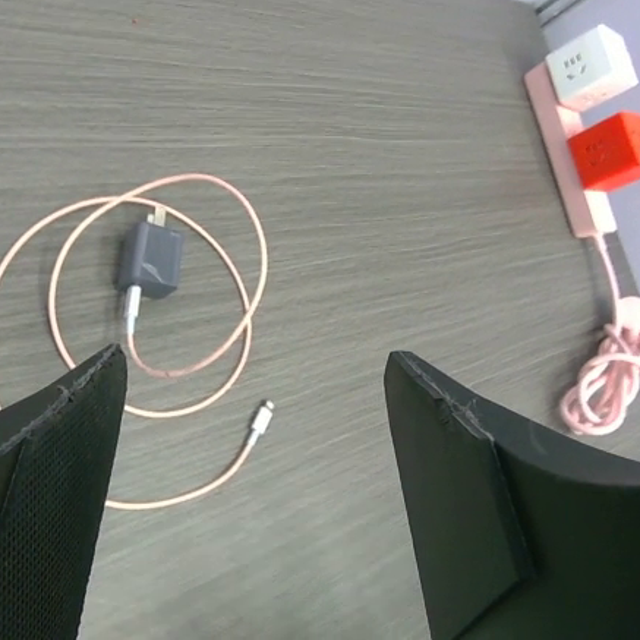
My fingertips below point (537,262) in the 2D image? Yes.
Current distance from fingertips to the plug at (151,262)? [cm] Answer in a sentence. That's about 17 cm.
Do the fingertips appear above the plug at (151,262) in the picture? No.
